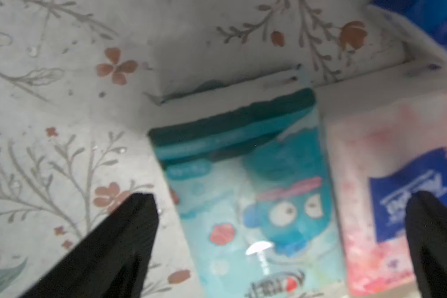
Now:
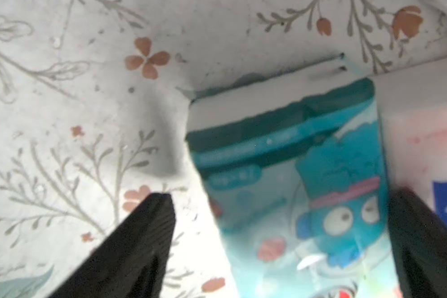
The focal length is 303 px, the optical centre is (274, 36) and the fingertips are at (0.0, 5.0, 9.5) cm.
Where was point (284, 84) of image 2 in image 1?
[241, 90]
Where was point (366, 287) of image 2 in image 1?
[313, 275]
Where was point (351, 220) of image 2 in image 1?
[295, 214]
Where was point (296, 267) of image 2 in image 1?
[245, 252]
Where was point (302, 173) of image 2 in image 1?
[248, 169]
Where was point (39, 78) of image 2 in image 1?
[17, 83]
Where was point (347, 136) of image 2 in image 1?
[289, 138]
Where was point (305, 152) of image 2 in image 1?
[251, 151]
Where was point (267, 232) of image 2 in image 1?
[218, 219]
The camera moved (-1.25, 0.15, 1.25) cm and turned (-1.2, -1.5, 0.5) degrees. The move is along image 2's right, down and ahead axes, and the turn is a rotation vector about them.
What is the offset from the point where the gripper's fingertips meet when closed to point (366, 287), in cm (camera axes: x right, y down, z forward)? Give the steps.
Match in image 1: (313, 275)
Lens distortion: small
With the camera's turn undone = (313, 275) rotated by (1.2, 1.5, -0.5) degrees = (322, 265)
Disparity in x = 322 - 366 = -44 px
Pixels from centre = 322 - 274 = 48 px
Depth = (focal length * move right - pixels from centre * move ahead) / disparity = (303 * (-1.25) - 48 * 1.25) / (-44) = (-378.75 - 60) / (-44) = -438.75 / (-44) = 10.0 cm
Right of the camera ≈ 3.0 cm
Down from the camera ≈ 7.8 cm
Offset = (right, down, depth) - fingertips = (3.0, 7.8, 10.0) - (0.0, 5.0, 9.5) = (3.0, 2.8, 0.5) cm
Between the fingers? no
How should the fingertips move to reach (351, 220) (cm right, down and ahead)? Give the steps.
Match in image 1: (295, 214)
Lens distortion: small
With the camera's turn undone = (295, 214) rotated by (1.2, 1.5, -0.5) degrees = (304, 206)
Disparity in x = 304 - 351 = -47 px
Pixels from centre = 304 - 274 = 30 px
Depth = (focal length * move right - pixels from centre * move ahead) / disparity = (303 * (-1.25) - 30 * 1.25) / (-47) = (-378.75 - 37.5) / (-47) = -416.25 / (-47) = 8.9 cm
Right of the camera ≈ 2.3 cm
Down from the camera ≈ 5.1 cm
Offset = (right, down, depth) - fingertips = (2.3, 5.1, 8.9) - (0.0, 5.0, 9.5) = (2.3, 0.1, -0.6) cm
Between the fingers? maybe
